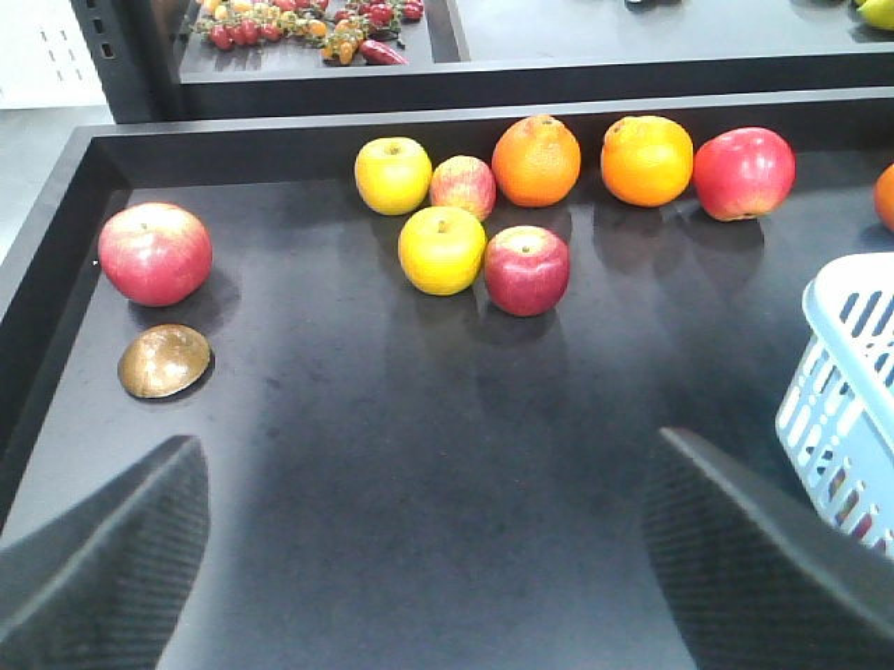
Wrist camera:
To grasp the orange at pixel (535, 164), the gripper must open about 9 cm.
